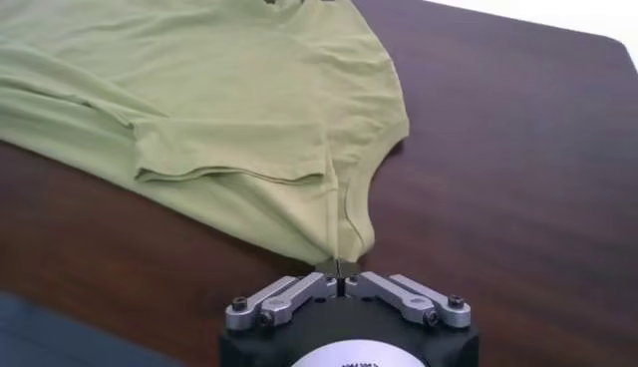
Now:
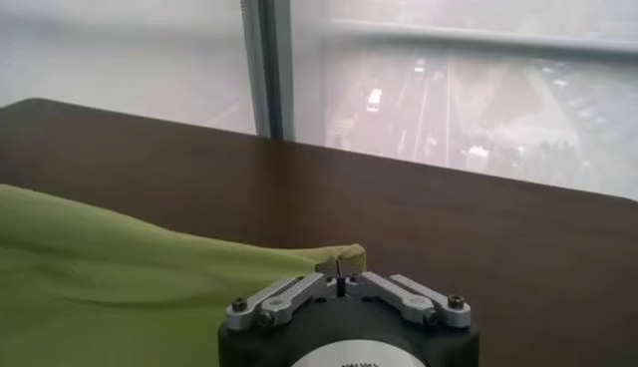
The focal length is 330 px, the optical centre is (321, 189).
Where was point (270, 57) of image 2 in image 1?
out of view
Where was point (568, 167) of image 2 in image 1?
[555, 19]
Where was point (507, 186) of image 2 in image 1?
[496, 22]
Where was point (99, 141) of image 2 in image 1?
out of view
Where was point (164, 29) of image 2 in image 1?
out of view
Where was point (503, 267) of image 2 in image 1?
[482, 80]
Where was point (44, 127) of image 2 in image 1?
out of view
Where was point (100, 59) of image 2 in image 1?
out of view
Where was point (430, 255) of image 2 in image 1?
[421, 69]
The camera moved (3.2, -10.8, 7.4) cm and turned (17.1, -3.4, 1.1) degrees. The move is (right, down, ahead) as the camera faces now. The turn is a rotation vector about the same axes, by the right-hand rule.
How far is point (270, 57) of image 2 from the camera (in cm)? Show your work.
Match in image 1: out of view, so can't triangulate
Depth by eye ≈ 69.6 cm
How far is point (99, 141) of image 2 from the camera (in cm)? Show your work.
Match in image 1: out of view, so can't triangulate
Depth by eye ≈ 65.6 cm
